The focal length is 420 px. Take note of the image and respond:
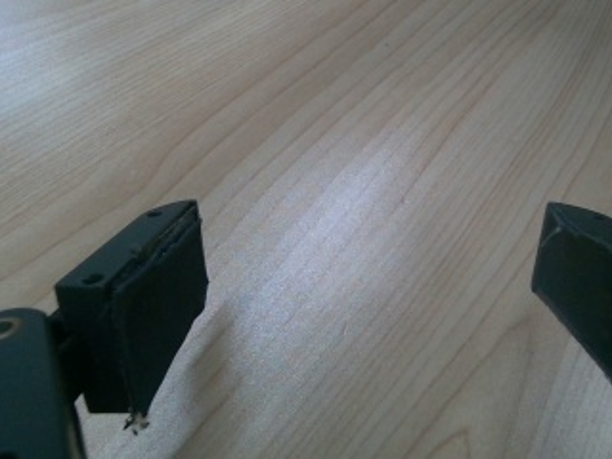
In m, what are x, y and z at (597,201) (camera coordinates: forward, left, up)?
(0.145, -0.109, 0.010)

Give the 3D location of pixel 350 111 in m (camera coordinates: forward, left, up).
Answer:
(0.163, -0.018, 0.047)

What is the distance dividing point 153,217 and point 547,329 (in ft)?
0.377

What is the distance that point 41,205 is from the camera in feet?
0.455

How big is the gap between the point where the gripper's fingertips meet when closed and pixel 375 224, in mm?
28

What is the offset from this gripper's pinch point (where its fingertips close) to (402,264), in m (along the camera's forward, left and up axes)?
(0.020, -0.011, -0.009)

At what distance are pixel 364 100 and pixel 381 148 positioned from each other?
0.025 metres

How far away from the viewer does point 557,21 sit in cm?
20.0

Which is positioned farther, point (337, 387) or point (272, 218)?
point (272, 218)

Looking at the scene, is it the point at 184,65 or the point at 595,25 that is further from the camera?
the point at 595,25

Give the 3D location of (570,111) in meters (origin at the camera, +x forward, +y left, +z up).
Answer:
(0.167, -0.114, 0.051)

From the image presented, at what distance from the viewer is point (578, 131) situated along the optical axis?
16.2cm

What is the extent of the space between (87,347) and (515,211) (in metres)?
0.133

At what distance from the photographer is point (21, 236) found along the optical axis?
0.133 metres

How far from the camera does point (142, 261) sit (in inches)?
3.03

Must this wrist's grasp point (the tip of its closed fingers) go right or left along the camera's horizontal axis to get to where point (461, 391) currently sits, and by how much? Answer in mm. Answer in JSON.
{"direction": "right", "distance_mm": 23}

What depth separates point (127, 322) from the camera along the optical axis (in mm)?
70

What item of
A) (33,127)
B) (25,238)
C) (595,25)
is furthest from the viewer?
(595,25)

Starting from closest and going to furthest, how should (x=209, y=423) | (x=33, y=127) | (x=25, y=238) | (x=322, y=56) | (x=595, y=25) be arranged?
1. (x=209, y=423)
2. (x=25, y=238)
3. (x=33, y=127)
4. (x=322, y=56)
5. (x=595, y=25)

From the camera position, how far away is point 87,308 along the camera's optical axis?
68mm

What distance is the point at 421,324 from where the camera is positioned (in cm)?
12.1

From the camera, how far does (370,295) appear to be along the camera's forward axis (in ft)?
0.412

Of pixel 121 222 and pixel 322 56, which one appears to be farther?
pixel 322 56

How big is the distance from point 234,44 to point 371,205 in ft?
0.316

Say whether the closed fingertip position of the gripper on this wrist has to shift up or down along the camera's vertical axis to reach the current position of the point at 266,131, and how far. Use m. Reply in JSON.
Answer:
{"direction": "up", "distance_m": 0.039}

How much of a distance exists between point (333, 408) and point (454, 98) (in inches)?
5.13

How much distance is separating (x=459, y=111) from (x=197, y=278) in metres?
0.126
